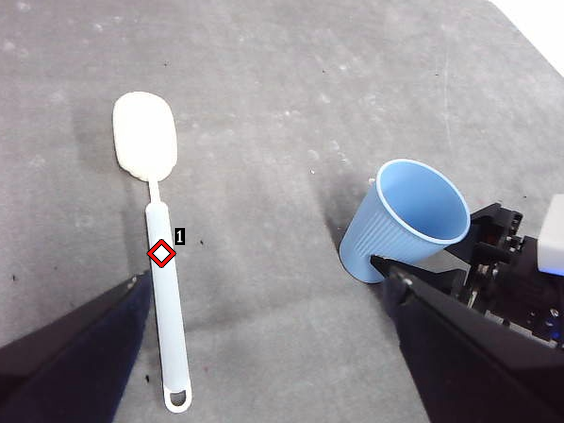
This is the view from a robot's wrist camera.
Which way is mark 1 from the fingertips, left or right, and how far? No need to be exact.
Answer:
left 0.09 meters
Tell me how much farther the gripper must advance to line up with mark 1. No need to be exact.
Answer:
approximately 0.19 meters
